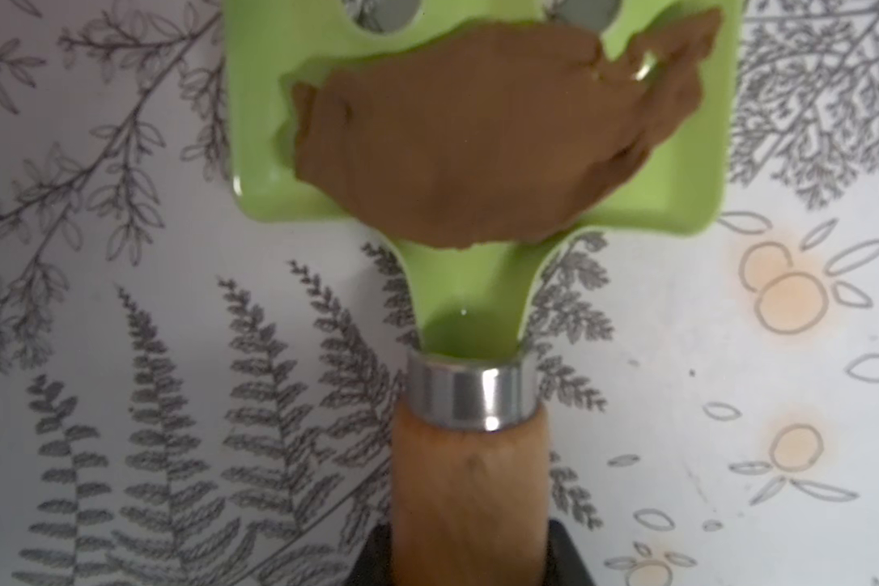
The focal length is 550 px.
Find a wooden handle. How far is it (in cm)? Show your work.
Position in the image: (469, 481)
Edge pixels: (392, 564), (544, 566)
Span in pixels = √((544 − 392)² + (566 − 564)²) = 152 px
Real span ≈ 2.1 cm
Depth = focal length × real span / span in pixels = 550 × 2.1 / 152 = 7.6 cm
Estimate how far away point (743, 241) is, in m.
0.089
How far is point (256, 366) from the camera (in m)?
0.095
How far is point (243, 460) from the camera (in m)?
0.098
